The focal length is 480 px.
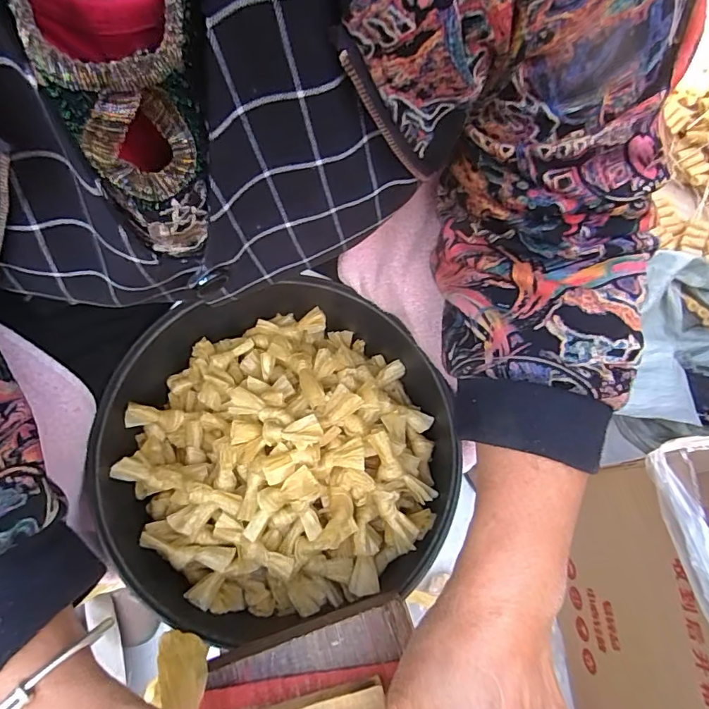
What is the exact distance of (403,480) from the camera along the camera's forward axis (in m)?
0.425

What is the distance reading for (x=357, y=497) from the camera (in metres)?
0.409

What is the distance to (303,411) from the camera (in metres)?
0.425

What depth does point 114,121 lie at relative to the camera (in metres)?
0.145

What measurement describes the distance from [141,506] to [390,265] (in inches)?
12.46

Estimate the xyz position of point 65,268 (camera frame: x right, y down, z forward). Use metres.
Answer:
(-0.137, -0.041, 0.226)

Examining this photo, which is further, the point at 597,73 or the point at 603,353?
the point at 603,353

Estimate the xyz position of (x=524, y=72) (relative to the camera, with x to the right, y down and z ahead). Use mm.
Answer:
(69, -113, 192)

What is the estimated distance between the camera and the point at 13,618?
0.652 ft

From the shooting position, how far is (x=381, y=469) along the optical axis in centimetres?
41.7

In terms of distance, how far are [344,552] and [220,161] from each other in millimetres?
358

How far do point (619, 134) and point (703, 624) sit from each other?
45.4 centimetres

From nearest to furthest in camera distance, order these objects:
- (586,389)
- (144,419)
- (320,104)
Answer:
(320,104), (586,389), (144,419)

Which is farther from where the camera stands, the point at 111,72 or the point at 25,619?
the point at 25,619

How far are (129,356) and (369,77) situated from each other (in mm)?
323

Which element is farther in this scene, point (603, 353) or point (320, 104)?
point (603, 353)

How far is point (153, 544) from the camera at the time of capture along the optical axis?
1.337 ft

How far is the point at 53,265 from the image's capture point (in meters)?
0.222

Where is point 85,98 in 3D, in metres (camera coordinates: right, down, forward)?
(-0.078, -0.074, 0.138)

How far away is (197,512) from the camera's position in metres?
0.408

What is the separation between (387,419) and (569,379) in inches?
9.24

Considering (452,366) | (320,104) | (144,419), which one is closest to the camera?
(320,104)

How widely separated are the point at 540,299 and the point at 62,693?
27.9 cm
